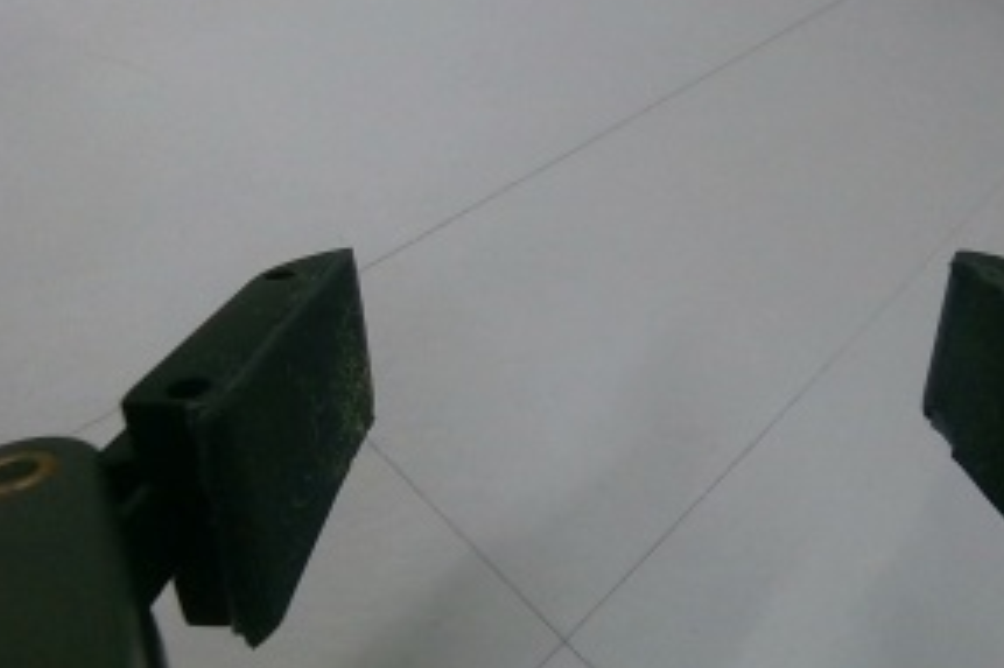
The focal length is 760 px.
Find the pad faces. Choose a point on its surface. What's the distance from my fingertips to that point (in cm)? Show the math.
Where the fingertips would meet: pixel (634, 330), depth ≈ 10.8 cm
Pad faces: pixel (299, 417), depth ≈ 8.5 cm
Forward = object depth − fingertip depth = 8.5 − 10.8 = -2.3 cm
Right of the fingertips ≈ -3.9 cm
Down from the fingertips ≈ 1.1 cm
Straight-line distance = √(forward² + right² + down²) = √((-2.3)² + (-3.9)² + 1.1²) = 4.7 cm
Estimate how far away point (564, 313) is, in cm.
17.7
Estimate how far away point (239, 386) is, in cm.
7.2
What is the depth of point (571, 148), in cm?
21.3
